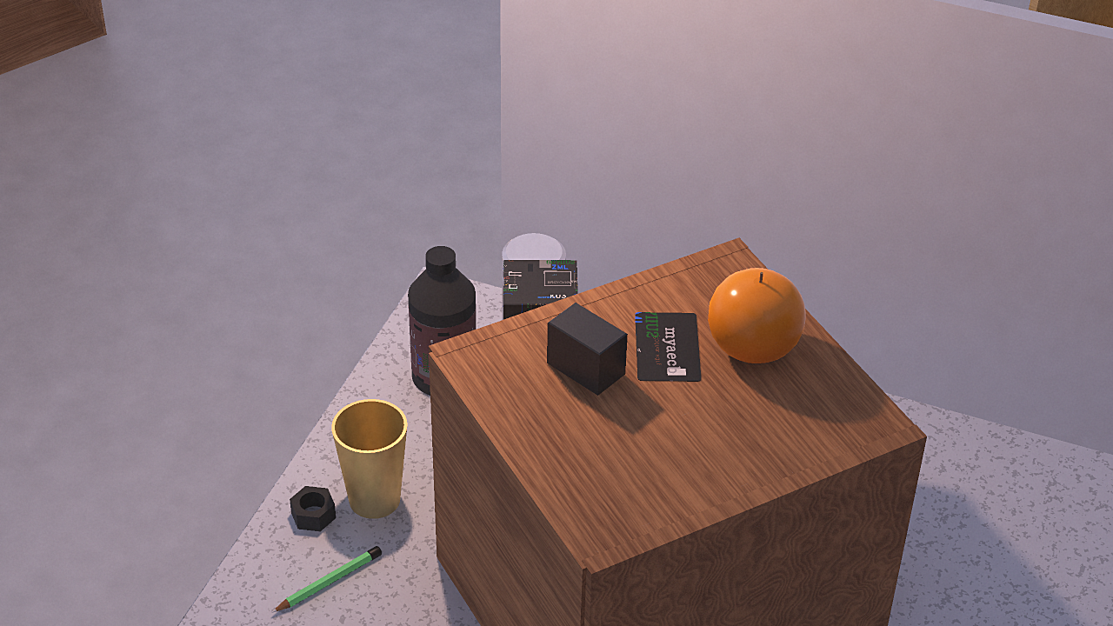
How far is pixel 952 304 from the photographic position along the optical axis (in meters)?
2.222

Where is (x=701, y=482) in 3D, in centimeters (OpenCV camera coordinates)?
(11.6, 13.6, 154.2)

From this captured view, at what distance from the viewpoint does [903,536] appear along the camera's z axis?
1.665m

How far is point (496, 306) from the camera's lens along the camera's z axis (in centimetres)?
209.5

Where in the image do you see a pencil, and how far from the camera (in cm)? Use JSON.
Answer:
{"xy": [329, 578], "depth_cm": 179.5}

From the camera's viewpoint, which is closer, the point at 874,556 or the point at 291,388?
the point at 874,556

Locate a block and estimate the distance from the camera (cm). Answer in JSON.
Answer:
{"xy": [586, 348], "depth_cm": 158.9}

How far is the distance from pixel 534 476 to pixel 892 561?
1.153 feet

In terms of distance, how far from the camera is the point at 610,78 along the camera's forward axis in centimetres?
220.0

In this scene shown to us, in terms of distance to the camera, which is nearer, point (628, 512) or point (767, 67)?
point (628, 512)

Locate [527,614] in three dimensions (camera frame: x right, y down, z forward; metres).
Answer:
(-0.025, 0.256, 1.632)

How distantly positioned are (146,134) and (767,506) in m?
2.152

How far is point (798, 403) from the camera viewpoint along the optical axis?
1.610m

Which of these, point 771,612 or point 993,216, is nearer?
point 771,612

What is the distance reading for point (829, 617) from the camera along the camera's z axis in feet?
5.537

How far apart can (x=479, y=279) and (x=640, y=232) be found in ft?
2.792

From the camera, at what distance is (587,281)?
2.415 m

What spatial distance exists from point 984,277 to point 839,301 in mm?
183

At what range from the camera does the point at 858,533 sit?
5.331 ft
